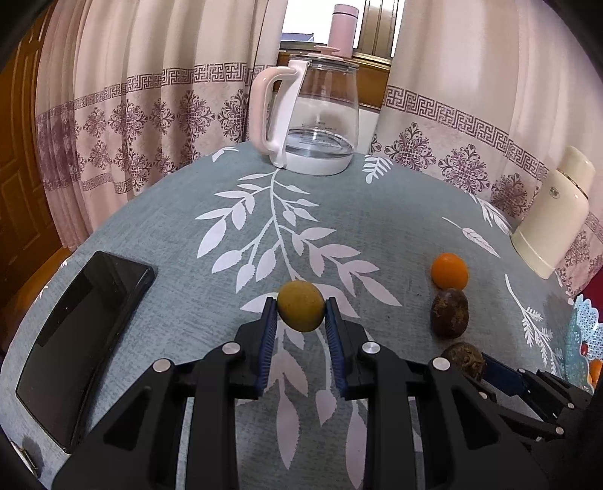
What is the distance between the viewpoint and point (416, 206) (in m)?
0.311

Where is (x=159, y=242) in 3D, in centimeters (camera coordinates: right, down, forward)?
(-12.9, -0.4, 18.7)

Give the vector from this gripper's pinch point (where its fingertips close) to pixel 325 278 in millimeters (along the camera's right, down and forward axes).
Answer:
(22, -9, 60)

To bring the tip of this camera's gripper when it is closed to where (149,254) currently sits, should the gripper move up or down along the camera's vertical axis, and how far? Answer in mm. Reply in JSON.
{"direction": "up", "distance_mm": 28}

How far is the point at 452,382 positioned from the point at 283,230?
0.639 ft

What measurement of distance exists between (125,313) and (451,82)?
0.650 meters

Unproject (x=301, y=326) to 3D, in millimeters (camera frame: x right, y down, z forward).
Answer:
(1, 42, 116)

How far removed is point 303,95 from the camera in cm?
28.4

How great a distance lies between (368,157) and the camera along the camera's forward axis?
43.4 centimetres

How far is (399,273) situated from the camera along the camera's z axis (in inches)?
8.08

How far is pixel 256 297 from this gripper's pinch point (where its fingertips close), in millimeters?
47

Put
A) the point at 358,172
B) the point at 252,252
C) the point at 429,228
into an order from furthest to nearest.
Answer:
the point at 358,172
the point at 429,228
the point at 252,252

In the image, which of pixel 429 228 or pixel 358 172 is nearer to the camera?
pixel 429 228

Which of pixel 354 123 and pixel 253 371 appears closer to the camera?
pixel 253 371

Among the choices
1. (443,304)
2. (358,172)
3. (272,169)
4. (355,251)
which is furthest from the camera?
(358,172)

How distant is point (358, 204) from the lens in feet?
0.947

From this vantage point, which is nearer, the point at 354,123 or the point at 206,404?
the point at 206,404

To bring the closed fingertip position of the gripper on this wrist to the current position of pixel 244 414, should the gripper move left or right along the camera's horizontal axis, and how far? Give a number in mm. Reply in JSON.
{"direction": "left", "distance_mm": 31}

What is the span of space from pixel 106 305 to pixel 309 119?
0.342 m

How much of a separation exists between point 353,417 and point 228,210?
21.8cm

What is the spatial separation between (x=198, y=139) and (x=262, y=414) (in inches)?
24.73

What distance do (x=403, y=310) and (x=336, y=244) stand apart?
3.51 inches

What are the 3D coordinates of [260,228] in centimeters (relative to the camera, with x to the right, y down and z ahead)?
(-3.8, -1.9, 22.4)

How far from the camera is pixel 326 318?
11.2 centimetres

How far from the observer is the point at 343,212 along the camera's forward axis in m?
0.267

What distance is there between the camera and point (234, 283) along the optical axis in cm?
17.1

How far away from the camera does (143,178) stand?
0.602 m
